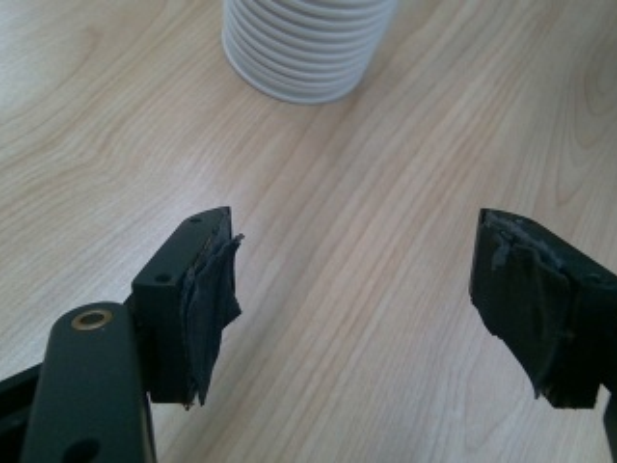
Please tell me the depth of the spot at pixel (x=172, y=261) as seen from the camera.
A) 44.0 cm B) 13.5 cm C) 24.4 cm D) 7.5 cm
D) 7.5 cm
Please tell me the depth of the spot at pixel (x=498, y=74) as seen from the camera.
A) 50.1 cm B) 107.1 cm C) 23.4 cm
C) 23.4 cm
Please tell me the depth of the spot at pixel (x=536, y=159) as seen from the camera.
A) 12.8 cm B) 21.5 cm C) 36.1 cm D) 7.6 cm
B) 21.5 cm
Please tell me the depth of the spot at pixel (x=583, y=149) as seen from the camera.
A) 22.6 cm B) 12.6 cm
A) 22.6 cm
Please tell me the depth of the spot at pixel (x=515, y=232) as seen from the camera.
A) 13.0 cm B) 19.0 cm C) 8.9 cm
C) 8.9 cm
